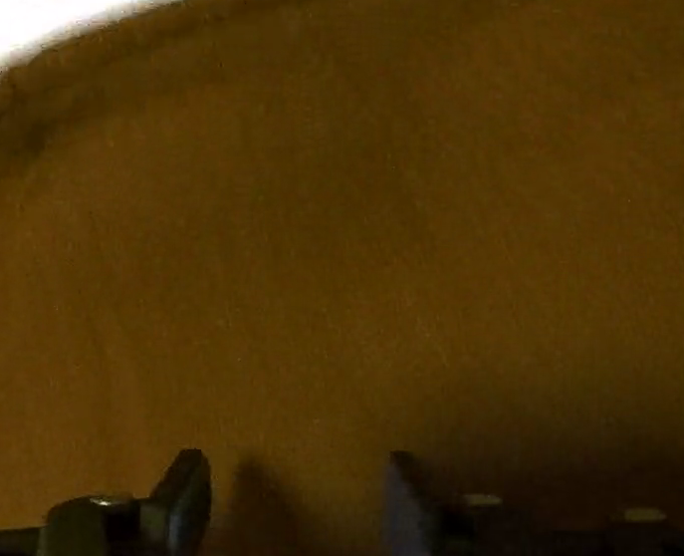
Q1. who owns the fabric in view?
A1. Can't tell who owns it from the photo.

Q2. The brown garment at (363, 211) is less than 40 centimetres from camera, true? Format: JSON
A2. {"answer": true}

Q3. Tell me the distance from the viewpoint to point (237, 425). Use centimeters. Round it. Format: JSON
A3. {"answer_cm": 18}

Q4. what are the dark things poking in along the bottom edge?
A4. The gripper's fingers

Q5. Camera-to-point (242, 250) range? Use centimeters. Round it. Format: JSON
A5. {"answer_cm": 19}

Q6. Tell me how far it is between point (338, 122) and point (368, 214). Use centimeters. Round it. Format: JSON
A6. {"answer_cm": 3}

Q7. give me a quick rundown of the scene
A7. A plain brown surface that looks like cloth fills nearly the whole view, with a small bright white patch in the top left corner. Two dark gripper fingers come in at the bottom, with shadow on the surface around them. Nothing is visible between the fingers except the brown surface.

